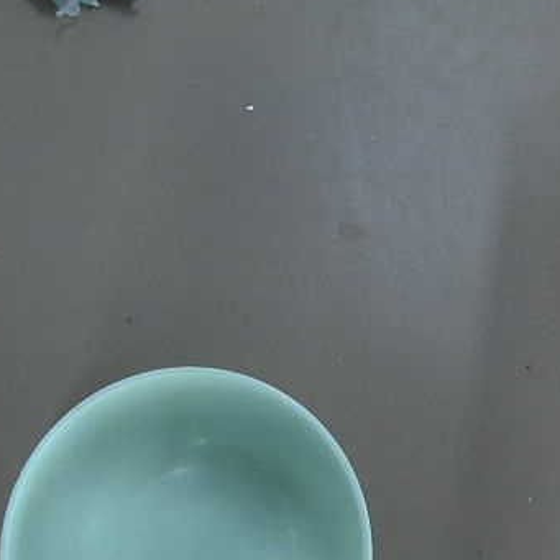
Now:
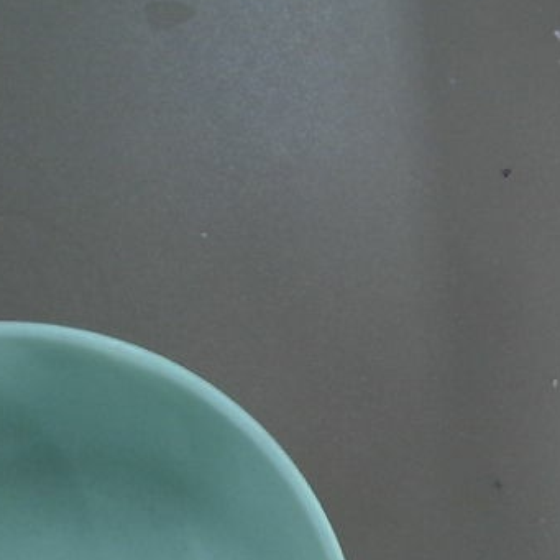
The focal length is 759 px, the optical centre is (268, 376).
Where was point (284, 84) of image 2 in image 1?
[407, 285]
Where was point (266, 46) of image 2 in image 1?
[402, 262]
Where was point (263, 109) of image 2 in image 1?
[392, 296]
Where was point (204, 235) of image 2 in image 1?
[339, 358]
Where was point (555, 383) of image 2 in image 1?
[530, 500]
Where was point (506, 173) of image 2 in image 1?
[528, 367]
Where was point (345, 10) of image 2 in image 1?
[454, 252]
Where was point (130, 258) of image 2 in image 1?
[294, 360]
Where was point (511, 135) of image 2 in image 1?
[537, 346]
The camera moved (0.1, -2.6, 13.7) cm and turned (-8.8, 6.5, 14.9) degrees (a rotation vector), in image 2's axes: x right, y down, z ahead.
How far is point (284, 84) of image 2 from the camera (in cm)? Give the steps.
In image 1: (407, 285)
Lens distortion: small
With the camera's turn undone = (407, 285) rotated by (8.8, -6.5, -14.9) degrees = (280, 144)
Shift in y = 144 - 84 = 60 px
Pixels from centre = 144 - 376 = -232 px
Depth = (focal length · move down - pixels from centre · move ahead) / shift = (759 · (-2.6) - (-232) · 13.7) / 60 = (-1973.4 - (-3178.4)) / 60 = 1205 / 60 = 20.1 cm
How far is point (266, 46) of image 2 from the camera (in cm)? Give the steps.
In image 1: (402, 262)
Lens distortion: small
With the camera's turn undone = (402, 262) rotated by (8.8, -6.5, -14.9) degrees = (269, 121)
Shift in y = 121 - 46 = 75 px
Pixels from centre = 121 - 376 = -255 px
Depth = (focal length · move down - pixels from centre · move ahead) / shift = (759 · (-2.6) - (-255) · 13.7) / 75 = (-1973.4 - (-3493.5)) / 75 = 1520.1 / 75 = 20.3 cm
